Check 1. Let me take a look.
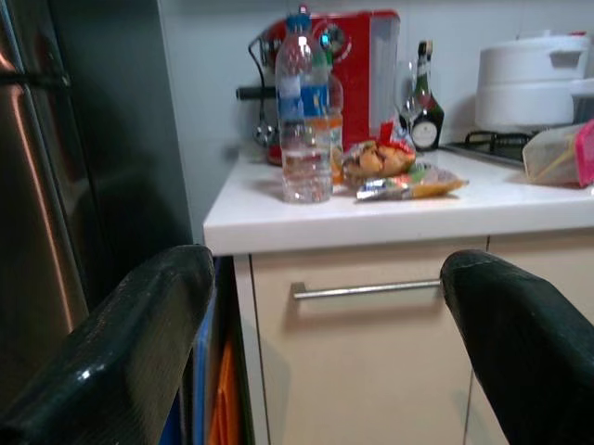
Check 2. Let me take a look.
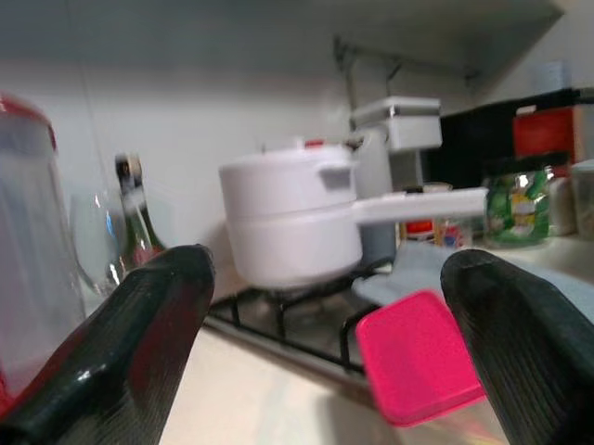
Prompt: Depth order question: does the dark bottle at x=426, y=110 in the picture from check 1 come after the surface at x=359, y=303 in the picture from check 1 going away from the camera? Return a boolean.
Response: True

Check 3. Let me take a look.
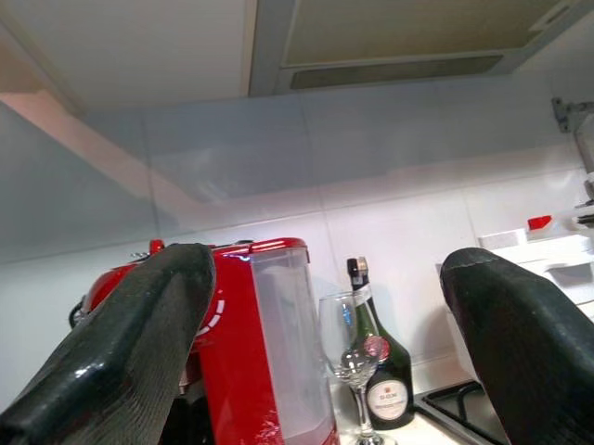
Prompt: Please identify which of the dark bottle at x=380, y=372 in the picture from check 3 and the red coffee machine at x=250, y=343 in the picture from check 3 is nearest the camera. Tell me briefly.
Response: Closer: the red coffee machine

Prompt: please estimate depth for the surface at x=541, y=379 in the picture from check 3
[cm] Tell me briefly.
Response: About 6.2 cm from the camera.

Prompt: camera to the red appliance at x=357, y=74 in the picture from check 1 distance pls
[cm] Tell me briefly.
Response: That's 70.8 cm.

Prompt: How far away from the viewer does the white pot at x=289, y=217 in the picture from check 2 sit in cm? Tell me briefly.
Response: About 46.2 cm.

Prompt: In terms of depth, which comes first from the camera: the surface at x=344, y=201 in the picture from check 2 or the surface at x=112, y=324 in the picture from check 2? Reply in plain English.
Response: The surface at x=112, y=324 in the picture from check 2, I think.

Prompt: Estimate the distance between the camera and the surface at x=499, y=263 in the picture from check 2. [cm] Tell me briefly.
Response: It's about 8.3 cm away.

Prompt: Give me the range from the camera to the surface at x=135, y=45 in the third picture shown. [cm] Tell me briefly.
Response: The depth is 50.9 cm.

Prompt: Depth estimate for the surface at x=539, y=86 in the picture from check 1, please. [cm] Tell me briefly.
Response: Looks like 71.4 cm.

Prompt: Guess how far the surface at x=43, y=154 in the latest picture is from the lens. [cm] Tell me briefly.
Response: About 61.7 cm.

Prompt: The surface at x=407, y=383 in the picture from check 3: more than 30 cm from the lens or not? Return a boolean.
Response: True

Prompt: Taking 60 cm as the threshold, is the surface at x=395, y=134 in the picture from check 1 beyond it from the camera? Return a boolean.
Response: False

